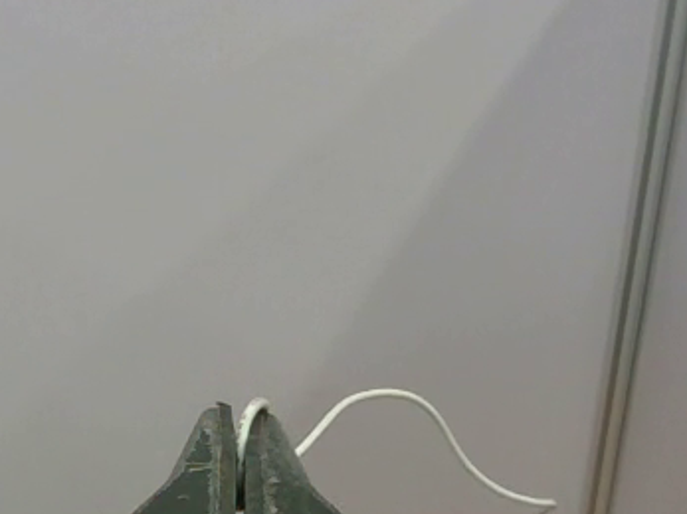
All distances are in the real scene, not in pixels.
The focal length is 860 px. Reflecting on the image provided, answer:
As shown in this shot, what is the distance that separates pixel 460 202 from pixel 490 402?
0.783 feet

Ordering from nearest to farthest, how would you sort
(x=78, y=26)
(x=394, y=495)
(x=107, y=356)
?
(x=78, y=26) < (x=107, y=356) < (x=394, y=495)

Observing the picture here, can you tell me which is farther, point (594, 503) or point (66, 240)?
point (594, 503)

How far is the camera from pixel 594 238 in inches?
39.55

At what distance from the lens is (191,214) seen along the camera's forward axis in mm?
616

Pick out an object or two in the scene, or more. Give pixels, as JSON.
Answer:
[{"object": "white wire", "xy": [456, 443]}]

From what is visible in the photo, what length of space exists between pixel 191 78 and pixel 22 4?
0.420 feet

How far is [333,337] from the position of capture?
74.5 cm

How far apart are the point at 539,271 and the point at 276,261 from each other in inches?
14.59

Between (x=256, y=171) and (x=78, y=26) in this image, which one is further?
(x=256, y=171)

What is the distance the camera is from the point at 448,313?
2.784ft

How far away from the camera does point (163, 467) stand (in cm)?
64.2

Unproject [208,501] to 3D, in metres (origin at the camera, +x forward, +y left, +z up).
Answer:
(0.097, 0.016, -0.029)

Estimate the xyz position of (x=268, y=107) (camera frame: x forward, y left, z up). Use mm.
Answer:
(647, 58, 110)

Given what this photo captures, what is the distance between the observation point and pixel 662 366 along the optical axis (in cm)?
105.6

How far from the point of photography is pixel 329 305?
73.5 cm

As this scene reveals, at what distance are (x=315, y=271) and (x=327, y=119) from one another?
123 mm

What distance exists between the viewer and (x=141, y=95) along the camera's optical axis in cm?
57.0
